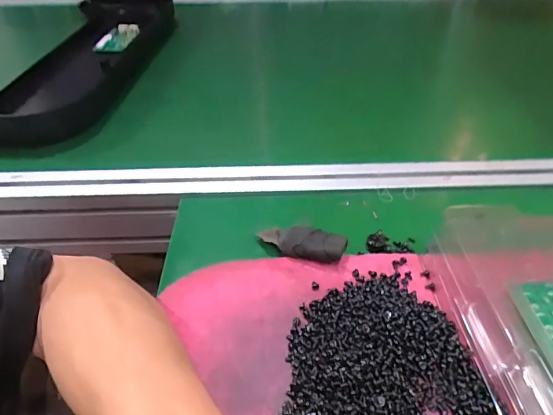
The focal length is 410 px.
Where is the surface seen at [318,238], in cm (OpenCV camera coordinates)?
(3.1, 2.3, 31.0)

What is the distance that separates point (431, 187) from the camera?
1.293 ft

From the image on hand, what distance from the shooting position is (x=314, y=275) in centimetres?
30.4

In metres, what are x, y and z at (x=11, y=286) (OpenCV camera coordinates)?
(-0.162, 0.048, 0.254)

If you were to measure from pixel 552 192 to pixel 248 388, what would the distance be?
33.6cm

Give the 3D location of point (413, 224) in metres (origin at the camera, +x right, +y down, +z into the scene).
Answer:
(0.116, 0.014, 0.350)

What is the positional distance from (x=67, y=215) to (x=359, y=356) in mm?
322

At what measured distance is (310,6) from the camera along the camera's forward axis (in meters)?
0.725

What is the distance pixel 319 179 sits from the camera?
16.19 inches

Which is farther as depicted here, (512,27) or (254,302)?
(512,27)

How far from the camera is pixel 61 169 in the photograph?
0.427 m

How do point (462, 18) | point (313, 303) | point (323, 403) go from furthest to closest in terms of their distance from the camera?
1. point (462, 18)
2. point (313, 303)
3. point (323, 403)

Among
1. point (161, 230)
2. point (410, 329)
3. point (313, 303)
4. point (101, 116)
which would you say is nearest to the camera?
point (410, 329)

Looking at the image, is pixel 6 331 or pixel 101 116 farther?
pixel 101 116

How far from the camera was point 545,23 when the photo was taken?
2.936 ft

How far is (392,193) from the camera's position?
0.378 metres

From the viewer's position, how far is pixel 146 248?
448mm

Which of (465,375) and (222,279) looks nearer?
(465,375)

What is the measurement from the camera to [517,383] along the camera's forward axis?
214 millimetres

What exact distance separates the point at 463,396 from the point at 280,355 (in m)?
0.105

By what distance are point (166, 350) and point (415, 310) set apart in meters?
0.156

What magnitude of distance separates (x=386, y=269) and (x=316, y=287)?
0.176 feet

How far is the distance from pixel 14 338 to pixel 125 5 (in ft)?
2.663
